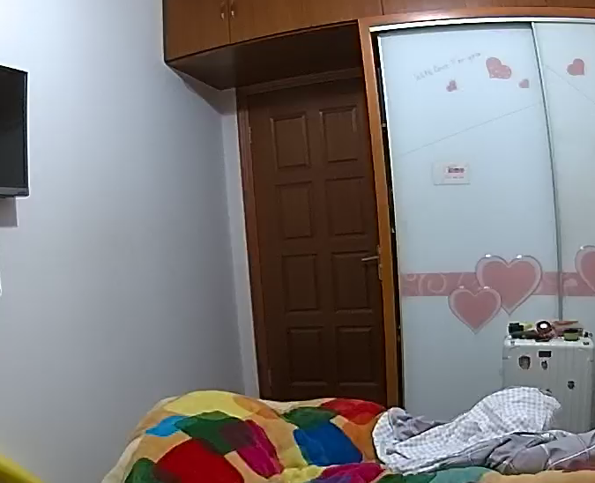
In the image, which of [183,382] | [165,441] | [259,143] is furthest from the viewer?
[259,143]

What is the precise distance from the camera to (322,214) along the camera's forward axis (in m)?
3.124

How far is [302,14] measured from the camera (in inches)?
97.83

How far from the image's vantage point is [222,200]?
3.242 m

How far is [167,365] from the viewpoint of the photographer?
248.7 centimetres

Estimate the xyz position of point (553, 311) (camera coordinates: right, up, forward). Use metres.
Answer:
(1.087, -0.251, 2.136)

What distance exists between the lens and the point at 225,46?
103.17 inches

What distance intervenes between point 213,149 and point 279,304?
3.294ft

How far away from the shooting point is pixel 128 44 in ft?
7.880

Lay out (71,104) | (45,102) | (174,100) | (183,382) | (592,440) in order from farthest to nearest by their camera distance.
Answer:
(174,100) > (183,382) > (71,104) > (45,102) > (592,440)

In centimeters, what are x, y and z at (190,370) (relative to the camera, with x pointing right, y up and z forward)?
(-54.4, -64.5, 268.0)

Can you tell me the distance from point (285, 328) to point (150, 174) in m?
1.248

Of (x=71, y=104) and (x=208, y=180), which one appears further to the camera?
(x=208, y=180)

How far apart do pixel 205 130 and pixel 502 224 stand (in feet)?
5.726

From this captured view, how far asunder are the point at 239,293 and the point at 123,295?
3.673ft

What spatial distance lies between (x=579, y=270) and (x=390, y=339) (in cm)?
89.5

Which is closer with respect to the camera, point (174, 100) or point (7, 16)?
point (7, 16)

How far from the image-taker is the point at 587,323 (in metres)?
2.076

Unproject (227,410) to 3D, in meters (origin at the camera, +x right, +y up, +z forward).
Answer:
(-0.168, -0.400, 1.252)

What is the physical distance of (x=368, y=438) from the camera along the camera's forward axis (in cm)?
123.8

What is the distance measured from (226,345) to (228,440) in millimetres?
2011

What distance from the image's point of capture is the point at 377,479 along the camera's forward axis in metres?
1.012
